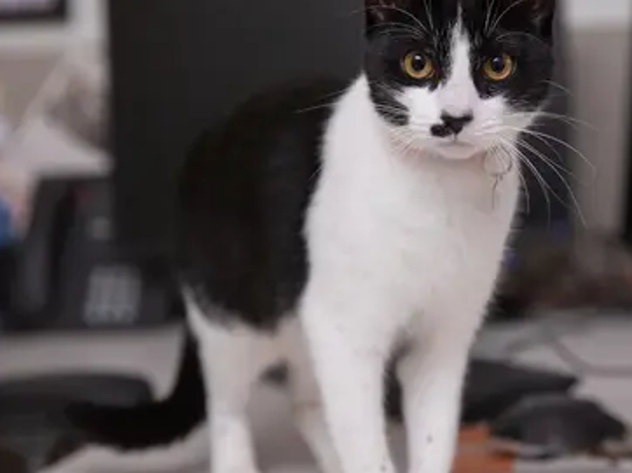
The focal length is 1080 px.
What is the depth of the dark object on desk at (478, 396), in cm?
115.1
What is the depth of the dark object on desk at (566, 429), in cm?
100.0
